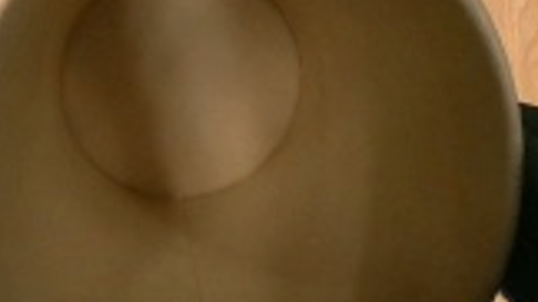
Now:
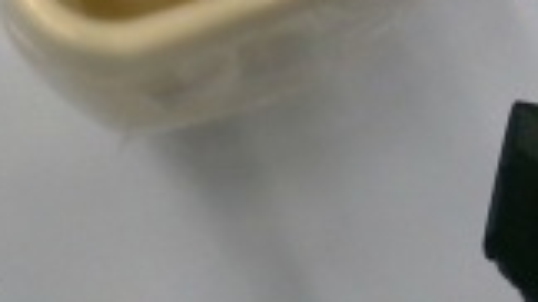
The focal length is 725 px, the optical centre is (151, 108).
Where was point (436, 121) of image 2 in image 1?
hidden
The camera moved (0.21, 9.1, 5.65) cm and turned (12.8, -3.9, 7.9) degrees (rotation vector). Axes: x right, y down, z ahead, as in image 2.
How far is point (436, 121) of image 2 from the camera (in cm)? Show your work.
Match in image 1: hidden, so can't triangulate
Depth ≈ 33.4 cm
